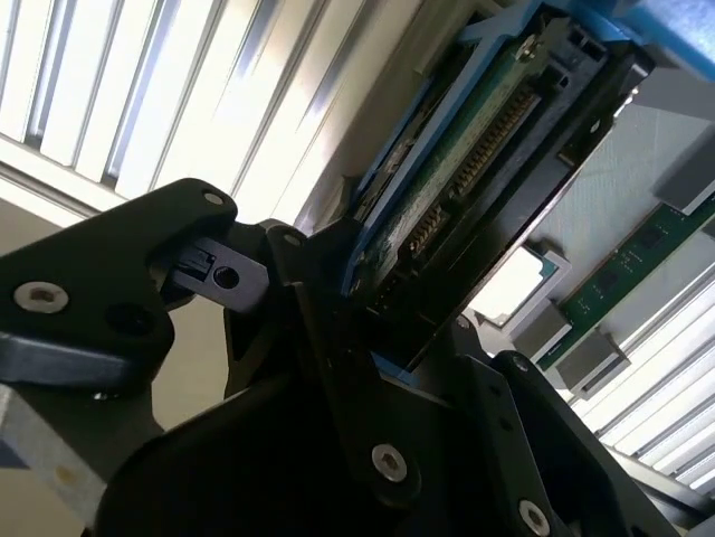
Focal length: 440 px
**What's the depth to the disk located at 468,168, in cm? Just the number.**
10.6

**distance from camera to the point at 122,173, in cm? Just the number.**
23.3

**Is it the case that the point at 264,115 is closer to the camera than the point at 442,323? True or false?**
false

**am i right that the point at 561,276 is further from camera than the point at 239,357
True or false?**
true

